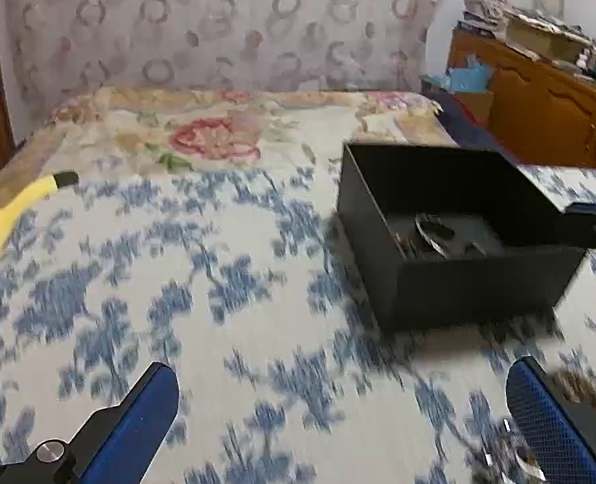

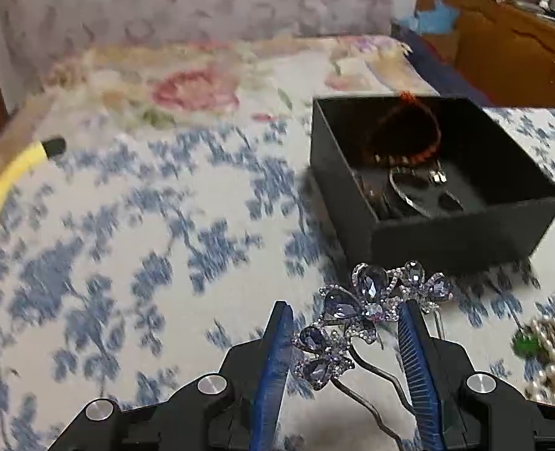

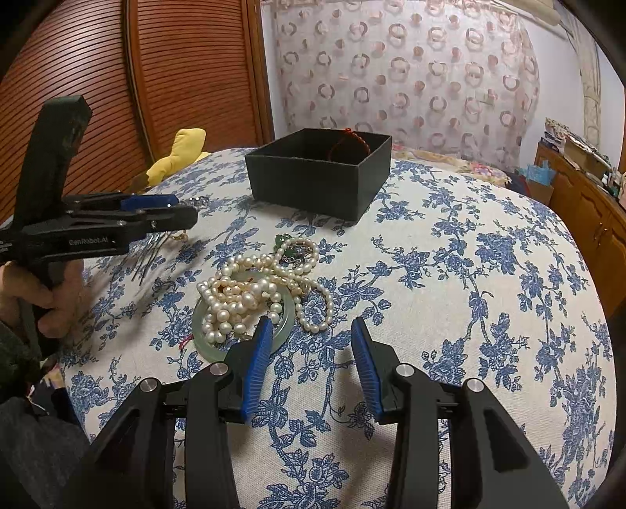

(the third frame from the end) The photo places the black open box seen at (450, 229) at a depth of 27.3cm.
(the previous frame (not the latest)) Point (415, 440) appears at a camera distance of 14.7cm.
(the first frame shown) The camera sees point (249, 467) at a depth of 15.7cm.
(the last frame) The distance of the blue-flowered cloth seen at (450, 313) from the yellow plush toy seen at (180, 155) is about 74.7cm.
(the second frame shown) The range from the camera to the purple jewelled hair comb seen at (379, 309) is 12.6cm.
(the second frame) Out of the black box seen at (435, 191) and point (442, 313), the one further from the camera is the black box seen at (435, 191).
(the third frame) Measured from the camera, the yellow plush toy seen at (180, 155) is 58.7cm away.
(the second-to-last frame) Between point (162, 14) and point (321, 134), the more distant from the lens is point (162, 14).
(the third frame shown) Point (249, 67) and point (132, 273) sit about 135.1cm from each other.
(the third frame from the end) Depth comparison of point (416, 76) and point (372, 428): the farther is point (416, 76).
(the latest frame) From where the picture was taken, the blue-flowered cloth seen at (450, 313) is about 14.2cm away.
